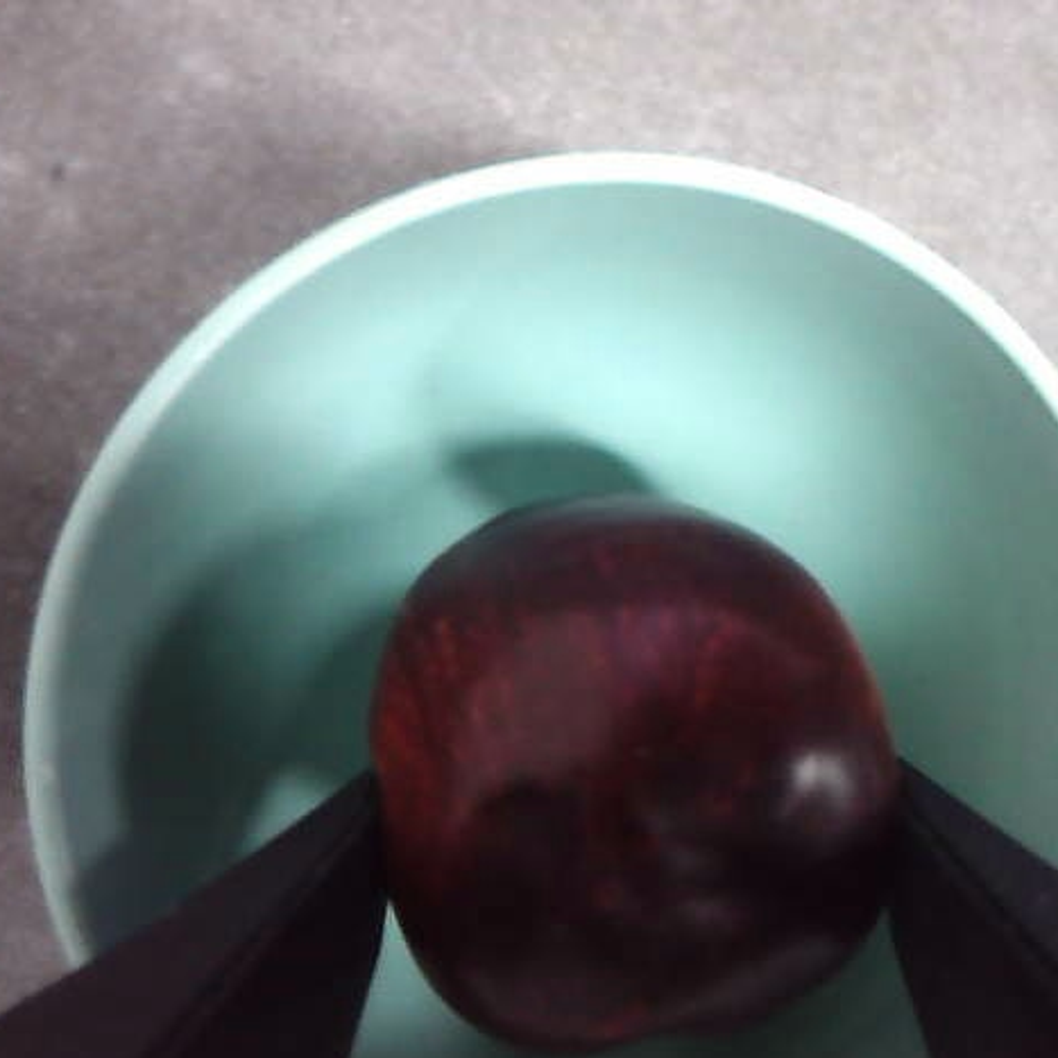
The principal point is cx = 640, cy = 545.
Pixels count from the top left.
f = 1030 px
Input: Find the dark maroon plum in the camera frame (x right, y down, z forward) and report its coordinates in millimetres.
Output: [-1, 19, 97]
